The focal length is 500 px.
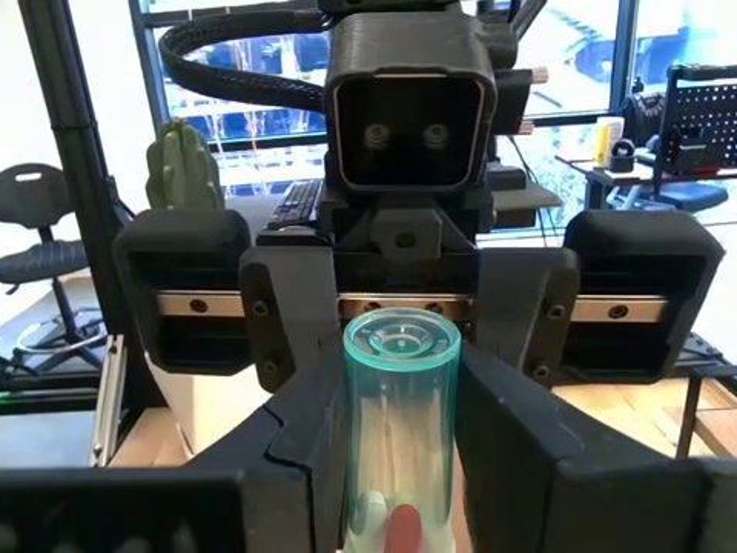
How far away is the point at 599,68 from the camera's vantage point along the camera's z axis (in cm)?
338.3

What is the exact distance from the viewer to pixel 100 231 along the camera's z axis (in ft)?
1.817

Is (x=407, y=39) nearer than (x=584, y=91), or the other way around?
(x=407, y=39)

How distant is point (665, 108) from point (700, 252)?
2.224 m

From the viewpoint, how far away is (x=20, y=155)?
9.181 feet

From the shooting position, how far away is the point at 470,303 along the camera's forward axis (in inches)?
6.19

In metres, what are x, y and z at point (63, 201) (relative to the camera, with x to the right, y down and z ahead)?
(-1.444, -0.352, 2.301)

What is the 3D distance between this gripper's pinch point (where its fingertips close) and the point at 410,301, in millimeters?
56

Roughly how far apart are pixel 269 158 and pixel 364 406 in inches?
139.13

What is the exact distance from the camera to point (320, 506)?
0.220 feet

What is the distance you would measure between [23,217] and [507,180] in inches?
87.65

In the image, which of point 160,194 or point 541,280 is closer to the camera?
point 541,280

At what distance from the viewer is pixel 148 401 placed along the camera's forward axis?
25.05 inches

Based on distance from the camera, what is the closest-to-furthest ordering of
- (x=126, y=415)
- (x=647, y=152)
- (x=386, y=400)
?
(x=386, y=400) → (x=126, y=415) → (x=647, y=152)

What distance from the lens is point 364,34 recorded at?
151mm

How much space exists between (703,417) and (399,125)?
0.321 metres

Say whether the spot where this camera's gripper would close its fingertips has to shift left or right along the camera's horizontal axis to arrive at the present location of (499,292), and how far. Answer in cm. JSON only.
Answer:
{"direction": "right", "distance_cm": 3.1}

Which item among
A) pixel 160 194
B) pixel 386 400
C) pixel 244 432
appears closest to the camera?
pixel 244 432

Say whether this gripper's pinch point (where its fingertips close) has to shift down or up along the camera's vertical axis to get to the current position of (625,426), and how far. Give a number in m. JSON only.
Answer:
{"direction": "down", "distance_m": 0.148}

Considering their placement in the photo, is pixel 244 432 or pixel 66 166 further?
pixel 66 166

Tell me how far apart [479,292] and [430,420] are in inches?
2.35

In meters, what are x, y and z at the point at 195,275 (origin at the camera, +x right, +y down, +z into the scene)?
(-0.060, 0.000, 0.172)

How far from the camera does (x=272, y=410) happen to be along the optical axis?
73 millimetres

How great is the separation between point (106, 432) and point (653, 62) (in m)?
3.916

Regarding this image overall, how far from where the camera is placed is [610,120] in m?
2.325

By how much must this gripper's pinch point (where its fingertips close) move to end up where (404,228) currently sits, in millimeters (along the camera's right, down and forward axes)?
(4, -34, 54)

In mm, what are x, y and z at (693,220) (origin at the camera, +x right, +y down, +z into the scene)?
(110, -19, 170)
